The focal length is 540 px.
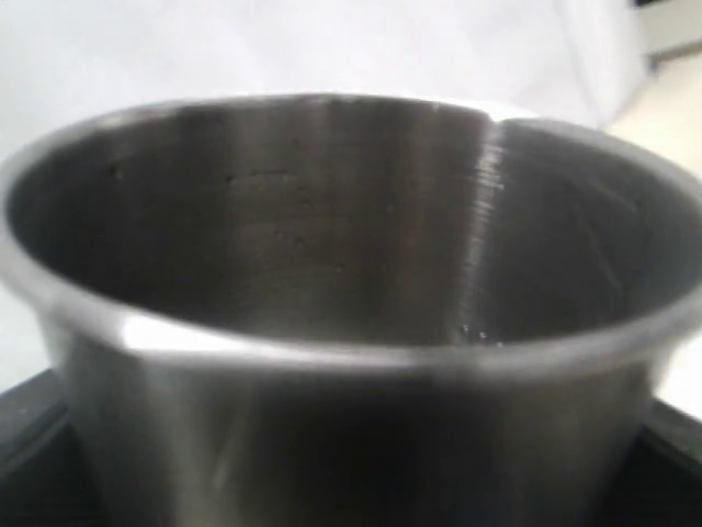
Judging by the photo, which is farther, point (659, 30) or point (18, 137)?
point (659, 30)

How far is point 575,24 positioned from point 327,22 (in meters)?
0.440

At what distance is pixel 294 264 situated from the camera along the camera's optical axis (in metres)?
0.146

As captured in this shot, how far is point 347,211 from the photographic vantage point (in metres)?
0.145

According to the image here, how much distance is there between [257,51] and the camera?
16.81 inches

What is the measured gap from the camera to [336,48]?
47.8 cm

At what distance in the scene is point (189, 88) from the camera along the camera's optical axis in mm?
390

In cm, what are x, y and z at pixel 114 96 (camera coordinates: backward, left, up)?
(-35.6, 15.3, 9.3)

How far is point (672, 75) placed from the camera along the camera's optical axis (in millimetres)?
858

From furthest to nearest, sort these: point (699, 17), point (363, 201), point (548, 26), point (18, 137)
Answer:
point (699, 17) > point (548, 26) > point (18, 137) > point (363, 201)

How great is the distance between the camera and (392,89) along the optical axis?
52.0 centimetres

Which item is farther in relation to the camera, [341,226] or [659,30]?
[659,30]

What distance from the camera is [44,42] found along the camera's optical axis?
329 millimetres

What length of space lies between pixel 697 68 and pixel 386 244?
904mm

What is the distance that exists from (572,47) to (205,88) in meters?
0.548

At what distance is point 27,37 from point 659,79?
2.898 feet

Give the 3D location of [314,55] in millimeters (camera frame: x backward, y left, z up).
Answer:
(-463, 29, 157)

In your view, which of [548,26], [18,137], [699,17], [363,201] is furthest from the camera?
[699,17]

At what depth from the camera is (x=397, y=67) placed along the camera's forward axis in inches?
20.71

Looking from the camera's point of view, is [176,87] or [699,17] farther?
[699,17]

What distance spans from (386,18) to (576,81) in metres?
0.350

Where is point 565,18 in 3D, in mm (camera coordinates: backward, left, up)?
(-730, -290, 296)

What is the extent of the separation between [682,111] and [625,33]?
6.54 inches
